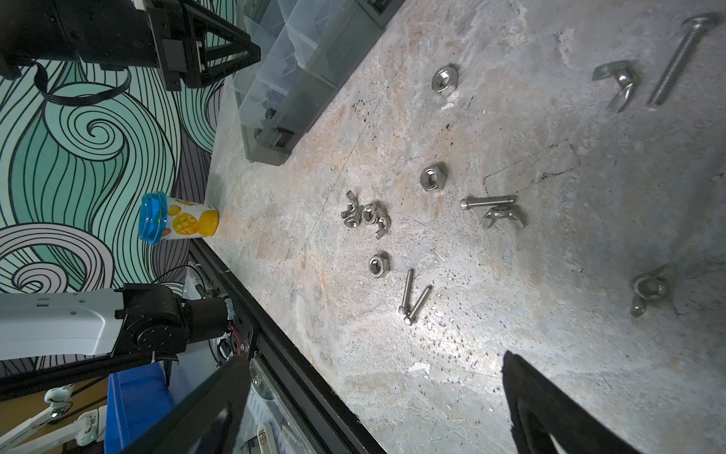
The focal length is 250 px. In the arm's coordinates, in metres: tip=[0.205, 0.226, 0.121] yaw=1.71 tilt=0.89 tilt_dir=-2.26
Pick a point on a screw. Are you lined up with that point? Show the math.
Screw: pixel (404, 308)
Where the gripper would land if it went straight down: (476, 320)
Error right in the picture ~ -0.057 m
Error up in the picture ~ 0.003 m
Picture right, in the arm's axes = (cos(yaw), sin(yaw)) = (cos(1.71), sin(1.71)) = (-0.139, 0.990)
Picture up, in the arm's axes = (-sin(yaw), cos(yaw)) = (-0.990, -0.139)
Move = error right * picture right + error up * picture up = -0.057 * (-0.139, 0.990) + 0.003 * (-0.990, -0.139) = (0.005, -0.057) m
Goal = tip + move = (0.205, 0.226) + (0.005, -0.057) = (0.210, 0.169) m
Length of the move = sqrt(0.005**2 + (-0.057)**2) = 0.057 m
Lined up (within 0.02 m)? 0.057 >= 0.02, so no
